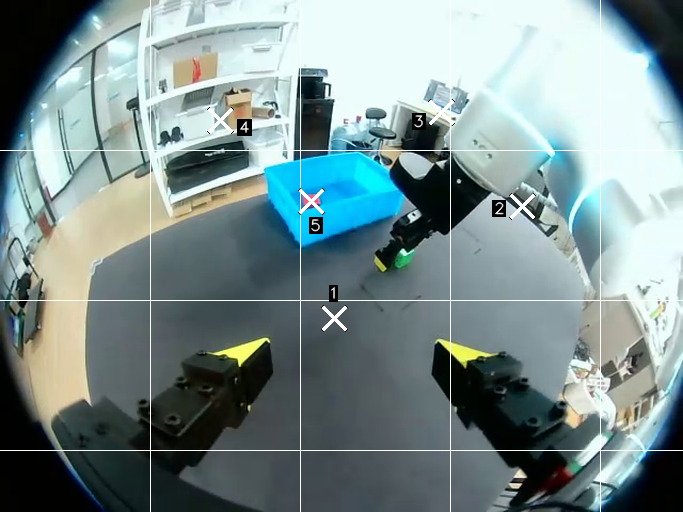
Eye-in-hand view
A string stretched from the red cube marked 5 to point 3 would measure 2.665 m.
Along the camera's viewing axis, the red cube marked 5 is 0.380 m out.
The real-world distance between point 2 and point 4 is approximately 2.246 m.
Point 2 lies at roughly 1.210 m from the camera.
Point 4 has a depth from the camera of 1.187 m.
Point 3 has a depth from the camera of 2.107 m.
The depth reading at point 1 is 0.279 m.
